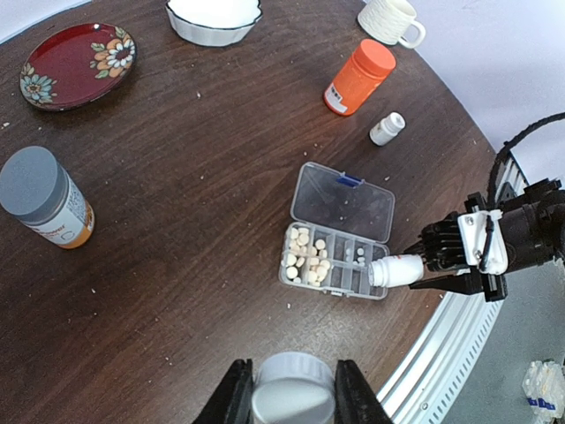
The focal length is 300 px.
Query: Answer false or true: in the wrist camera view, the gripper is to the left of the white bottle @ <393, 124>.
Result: true
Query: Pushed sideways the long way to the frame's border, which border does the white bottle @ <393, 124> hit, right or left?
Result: left
